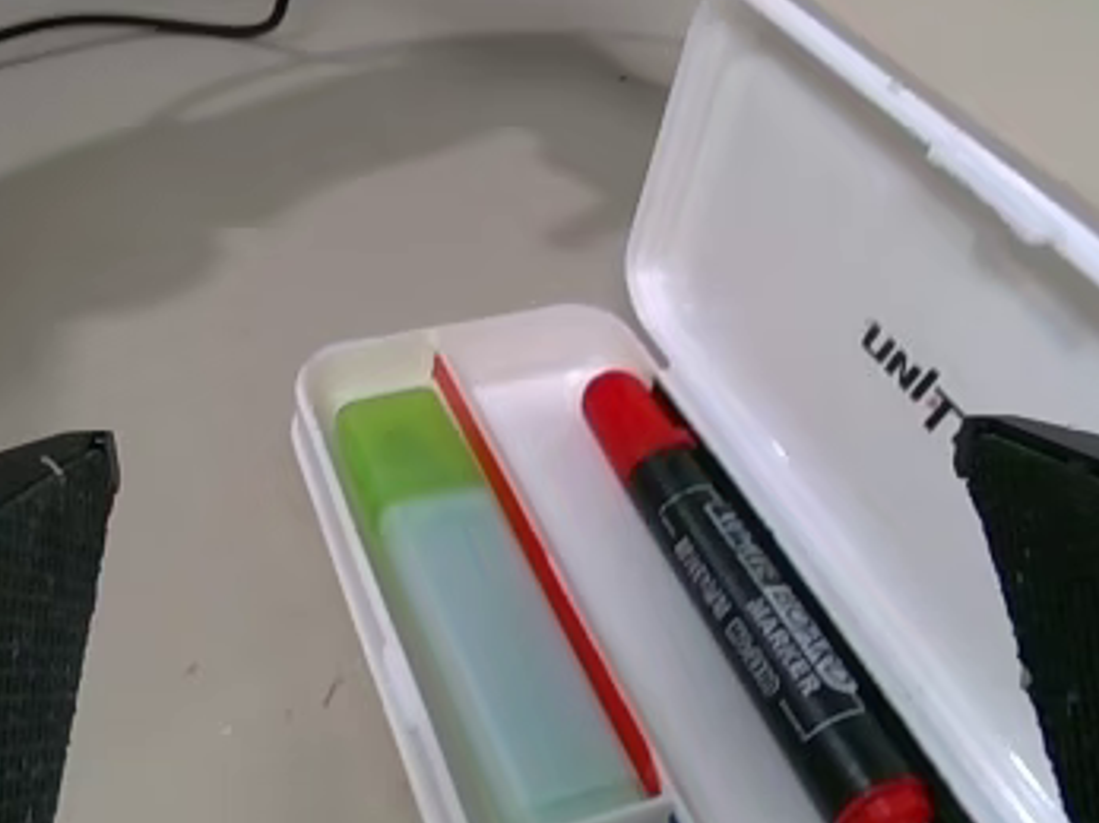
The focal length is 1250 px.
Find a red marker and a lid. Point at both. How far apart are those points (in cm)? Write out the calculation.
Red marker: at (780, 640), depth: about 24.6 cm
Lid: at (850, 283), depth: about 25.5 cm
Offset across the image: about 7.3 cm
Depth offset = 25.5 - 24.6 = 0.9 cm
Distance = sqrt(offset across the image^2 + depth offset^2) = sqrt(7.3^2 + 0.9^2) = 7.4 cm
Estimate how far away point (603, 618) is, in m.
0.270
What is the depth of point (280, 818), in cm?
23.2
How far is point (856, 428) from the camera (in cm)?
25.7
